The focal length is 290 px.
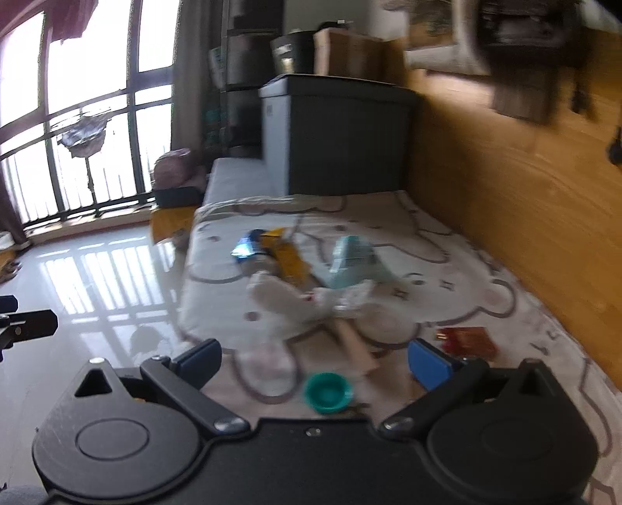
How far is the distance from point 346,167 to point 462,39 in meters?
0.46

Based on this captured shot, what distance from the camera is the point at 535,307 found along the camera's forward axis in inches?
16.01

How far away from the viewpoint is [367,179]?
771mm

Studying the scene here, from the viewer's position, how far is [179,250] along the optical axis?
1.59 m

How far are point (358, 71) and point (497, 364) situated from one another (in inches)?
36.20

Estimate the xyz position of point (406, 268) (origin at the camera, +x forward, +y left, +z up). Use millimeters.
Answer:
(528, -164, 3)

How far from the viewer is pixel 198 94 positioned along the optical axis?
147.4 cm

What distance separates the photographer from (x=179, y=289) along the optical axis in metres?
1.29

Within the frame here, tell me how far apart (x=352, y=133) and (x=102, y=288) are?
56.85 inches

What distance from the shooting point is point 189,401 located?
0.206 ft

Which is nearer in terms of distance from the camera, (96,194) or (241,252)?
(241,252)

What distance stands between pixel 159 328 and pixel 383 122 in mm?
1119

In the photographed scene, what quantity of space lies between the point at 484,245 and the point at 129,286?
60.46 inches

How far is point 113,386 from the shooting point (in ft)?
0.20

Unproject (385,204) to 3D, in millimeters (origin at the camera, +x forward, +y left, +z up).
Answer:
(781, -187, 183)

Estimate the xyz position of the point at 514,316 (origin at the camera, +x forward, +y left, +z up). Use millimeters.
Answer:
(407, -334, -80)

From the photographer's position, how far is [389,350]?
36.0 cm

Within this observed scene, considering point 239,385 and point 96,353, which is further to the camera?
point 96,353

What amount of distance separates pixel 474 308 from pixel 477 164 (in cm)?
32.0

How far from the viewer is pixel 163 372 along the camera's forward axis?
7.6cm

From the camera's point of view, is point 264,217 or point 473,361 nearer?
point 473,361

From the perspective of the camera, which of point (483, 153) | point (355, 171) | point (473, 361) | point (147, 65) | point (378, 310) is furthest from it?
point (147, 65)

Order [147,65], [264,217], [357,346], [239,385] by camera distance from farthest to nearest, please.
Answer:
[147,65], [264,217], [357,346], [239,385]
